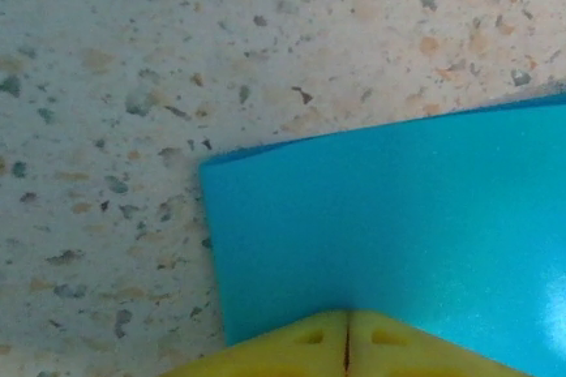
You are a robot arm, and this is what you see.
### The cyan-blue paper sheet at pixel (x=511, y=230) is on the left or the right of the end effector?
right

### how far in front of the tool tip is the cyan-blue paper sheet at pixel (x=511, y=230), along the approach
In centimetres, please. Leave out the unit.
1.3

